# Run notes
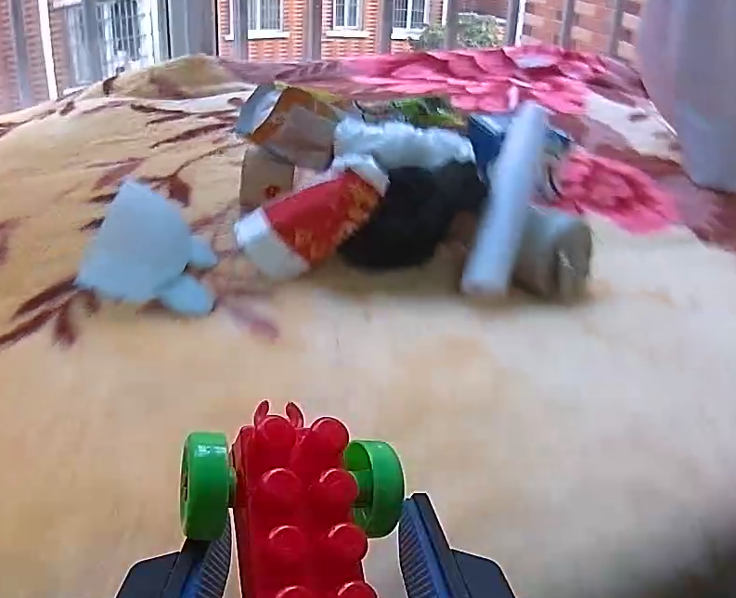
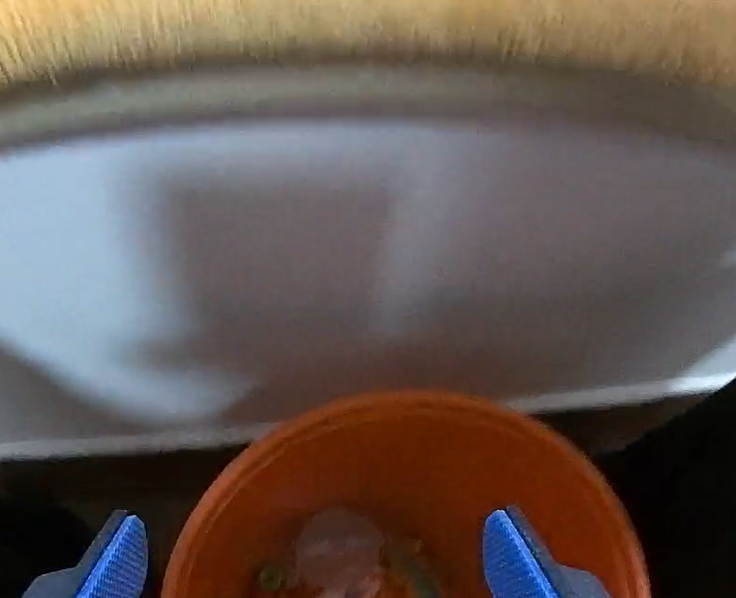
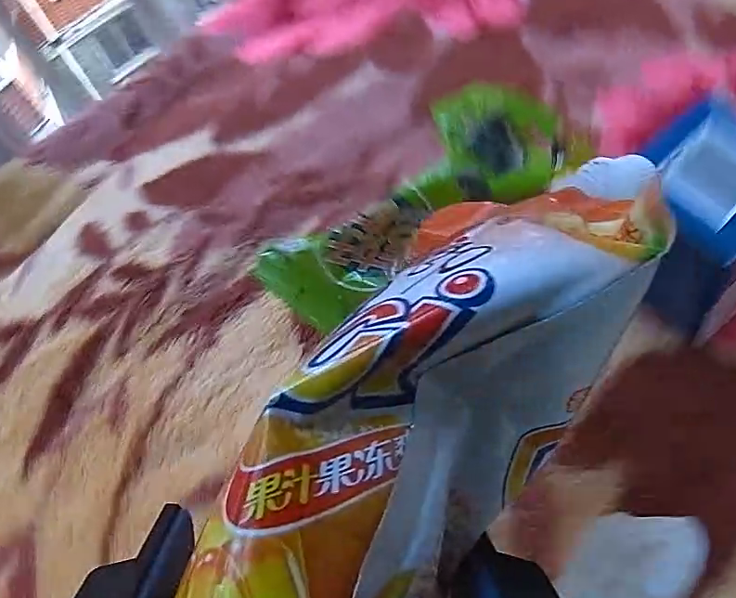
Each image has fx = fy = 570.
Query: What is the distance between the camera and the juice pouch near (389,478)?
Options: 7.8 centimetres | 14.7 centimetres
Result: 7.8 centimetres
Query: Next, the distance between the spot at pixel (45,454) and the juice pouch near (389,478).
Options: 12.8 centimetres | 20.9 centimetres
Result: 20.9 centimetres
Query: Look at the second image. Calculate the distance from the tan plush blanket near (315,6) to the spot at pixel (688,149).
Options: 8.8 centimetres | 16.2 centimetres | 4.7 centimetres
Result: 16.2 centimetres
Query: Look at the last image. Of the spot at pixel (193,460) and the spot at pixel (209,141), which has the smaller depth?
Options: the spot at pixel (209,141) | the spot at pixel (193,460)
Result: the spot at pixel (193,460)
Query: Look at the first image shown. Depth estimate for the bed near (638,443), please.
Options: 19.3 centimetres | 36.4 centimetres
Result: 19.3 centimetres
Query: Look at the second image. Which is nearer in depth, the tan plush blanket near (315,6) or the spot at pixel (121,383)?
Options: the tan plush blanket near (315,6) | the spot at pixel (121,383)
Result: the tan plush blanket near (315,6)
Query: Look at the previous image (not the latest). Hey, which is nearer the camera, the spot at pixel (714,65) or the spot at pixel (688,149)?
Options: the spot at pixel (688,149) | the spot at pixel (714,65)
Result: the spot at pixel (714,65)
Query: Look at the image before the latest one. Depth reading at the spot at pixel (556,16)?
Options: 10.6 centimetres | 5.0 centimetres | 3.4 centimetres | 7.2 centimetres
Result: 10.6 centimetres
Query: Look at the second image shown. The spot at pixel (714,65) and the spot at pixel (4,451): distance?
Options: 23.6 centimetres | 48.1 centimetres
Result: 48.1 centimetres
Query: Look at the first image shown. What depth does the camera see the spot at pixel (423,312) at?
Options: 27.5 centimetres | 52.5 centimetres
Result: 27.5 centimetres
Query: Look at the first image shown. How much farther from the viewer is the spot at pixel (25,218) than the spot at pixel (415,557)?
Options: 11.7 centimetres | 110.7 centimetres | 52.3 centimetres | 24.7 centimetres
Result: 24.7 centimetres
